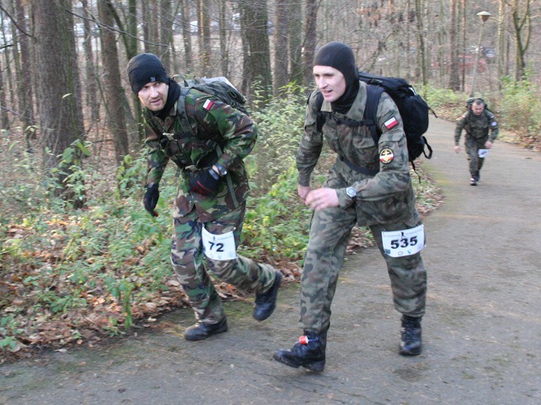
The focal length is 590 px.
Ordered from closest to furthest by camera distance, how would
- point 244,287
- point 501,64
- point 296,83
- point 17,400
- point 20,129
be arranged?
point 17,400 → point 244,287 → point 20,129 → point 296,83 → point 501,64

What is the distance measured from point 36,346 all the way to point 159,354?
915mm

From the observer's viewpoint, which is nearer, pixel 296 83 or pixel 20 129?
pixel 20 129

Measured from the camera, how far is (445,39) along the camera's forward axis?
39962 mm

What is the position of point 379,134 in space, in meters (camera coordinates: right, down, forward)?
(0.67, -0.42, 3.67)

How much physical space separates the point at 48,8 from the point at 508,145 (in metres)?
14.2

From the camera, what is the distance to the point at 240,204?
4348 mm

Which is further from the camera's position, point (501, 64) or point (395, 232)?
point (501, 64)

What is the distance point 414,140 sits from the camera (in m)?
3.81

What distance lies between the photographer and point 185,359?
4.10 metres

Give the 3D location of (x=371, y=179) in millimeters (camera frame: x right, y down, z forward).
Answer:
(600, -135, 3520)

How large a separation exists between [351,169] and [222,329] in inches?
63.0

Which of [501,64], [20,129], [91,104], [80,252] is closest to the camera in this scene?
[80,252]

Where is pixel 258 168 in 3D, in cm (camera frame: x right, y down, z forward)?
(-15, -43, 752)

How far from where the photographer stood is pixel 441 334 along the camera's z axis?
4441 mm

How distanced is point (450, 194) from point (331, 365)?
7.28 meters

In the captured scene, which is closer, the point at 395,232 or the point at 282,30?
the point at 395,232

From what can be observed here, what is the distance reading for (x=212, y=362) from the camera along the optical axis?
404cm

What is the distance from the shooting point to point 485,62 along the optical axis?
34.6 m

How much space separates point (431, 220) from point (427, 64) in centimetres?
2972

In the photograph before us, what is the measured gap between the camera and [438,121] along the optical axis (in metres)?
25.7

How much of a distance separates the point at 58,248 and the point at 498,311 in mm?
4095

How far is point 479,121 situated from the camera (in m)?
11.3
